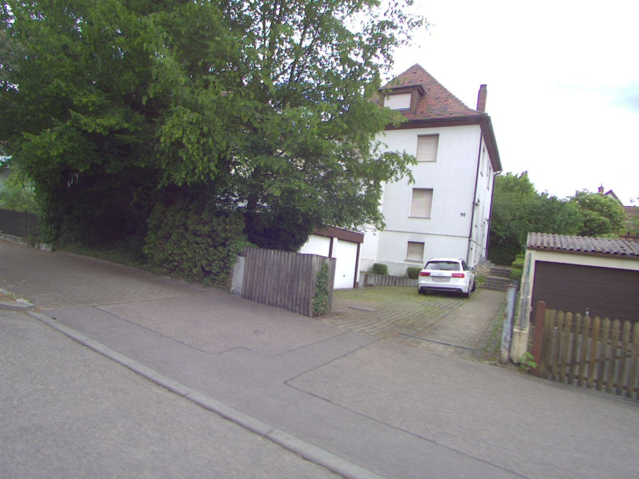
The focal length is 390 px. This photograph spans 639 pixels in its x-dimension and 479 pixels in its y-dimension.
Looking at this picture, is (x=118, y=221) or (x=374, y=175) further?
(x=118, y=221)

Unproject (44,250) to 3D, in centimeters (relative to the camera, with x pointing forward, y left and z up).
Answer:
(1261, 916, -35)

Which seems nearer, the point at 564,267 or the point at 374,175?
the point at 374,175

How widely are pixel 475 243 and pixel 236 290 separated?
1781 centimetres

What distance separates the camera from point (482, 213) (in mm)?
24806

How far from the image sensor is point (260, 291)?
337 inches

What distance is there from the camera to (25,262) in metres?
9.84

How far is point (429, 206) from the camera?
2164 centimetres

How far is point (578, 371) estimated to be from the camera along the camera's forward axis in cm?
717

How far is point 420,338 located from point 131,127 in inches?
289

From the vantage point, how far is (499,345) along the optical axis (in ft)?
24.6

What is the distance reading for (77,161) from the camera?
8.54 m

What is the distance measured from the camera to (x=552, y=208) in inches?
924

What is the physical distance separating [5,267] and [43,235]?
4.75 m

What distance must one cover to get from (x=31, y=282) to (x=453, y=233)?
18307 millimetres

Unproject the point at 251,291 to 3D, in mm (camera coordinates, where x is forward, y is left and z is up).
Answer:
(8685, 1530, -1128)

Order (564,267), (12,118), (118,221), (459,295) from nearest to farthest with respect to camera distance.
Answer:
(12,118), (564,267), (118,221), (459,295)

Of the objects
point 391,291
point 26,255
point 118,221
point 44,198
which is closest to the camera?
point 26,255

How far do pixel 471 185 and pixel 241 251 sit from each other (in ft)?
50.1

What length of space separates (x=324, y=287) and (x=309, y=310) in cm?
56

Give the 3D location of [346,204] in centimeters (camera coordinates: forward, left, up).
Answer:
(1057, -70, 90)

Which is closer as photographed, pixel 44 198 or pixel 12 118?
pixel 12 118

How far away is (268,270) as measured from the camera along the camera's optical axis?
27.9ft
